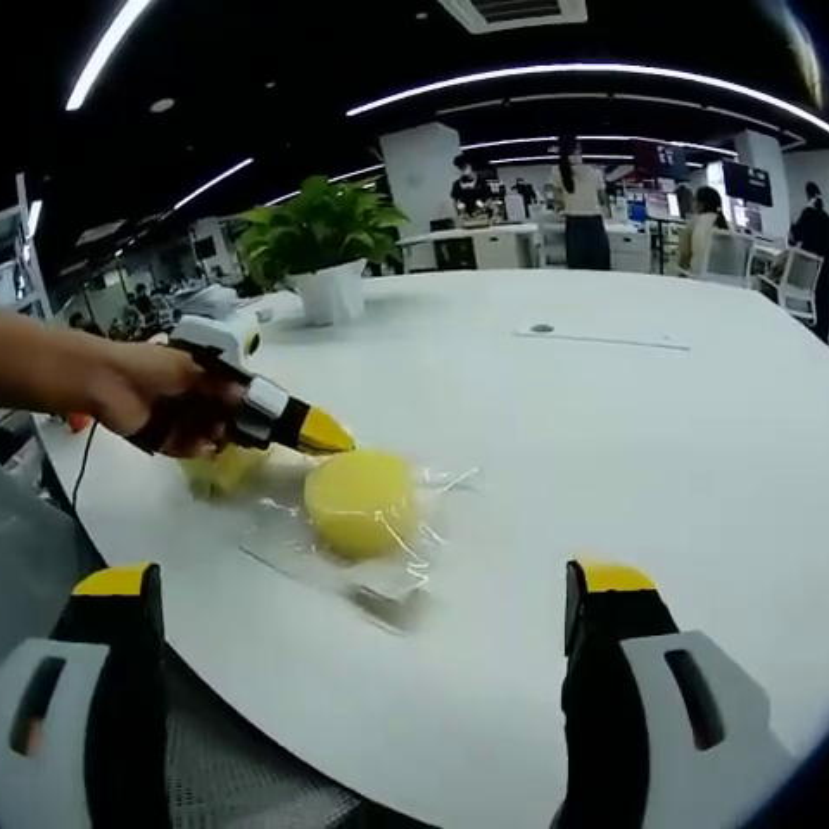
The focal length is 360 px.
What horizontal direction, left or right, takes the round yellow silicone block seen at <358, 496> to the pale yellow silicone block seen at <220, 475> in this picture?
Left
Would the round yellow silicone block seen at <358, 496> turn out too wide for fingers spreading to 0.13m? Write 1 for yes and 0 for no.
0
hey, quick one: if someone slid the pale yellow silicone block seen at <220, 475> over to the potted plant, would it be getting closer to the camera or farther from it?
Farther
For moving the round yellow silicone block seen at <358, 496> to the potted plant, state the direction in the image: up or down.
Up
